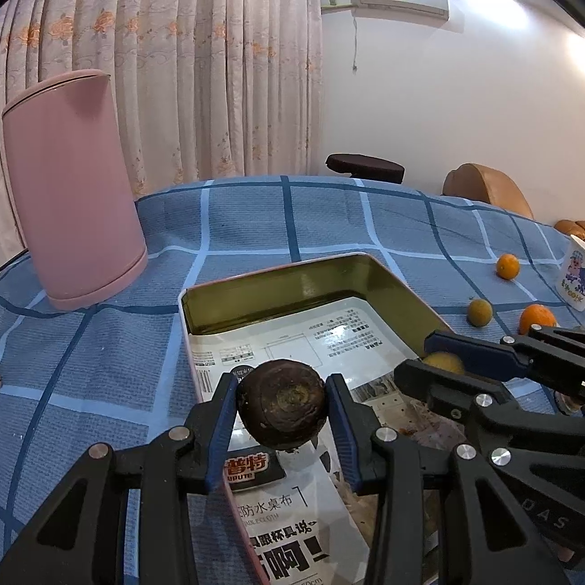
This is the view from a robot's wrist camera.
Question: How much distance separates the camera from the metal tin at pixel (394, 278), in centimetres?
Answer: 18.7

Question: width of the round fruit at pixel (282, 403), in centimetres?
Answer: 3.8

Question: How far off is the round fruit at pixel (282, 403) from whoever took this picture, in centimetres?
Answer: 10.5

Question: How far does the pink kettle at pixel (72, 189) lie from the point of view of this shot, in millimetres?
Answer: 173

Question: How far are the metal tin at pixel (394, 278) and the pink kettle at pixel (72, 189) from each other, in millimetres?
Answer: 275

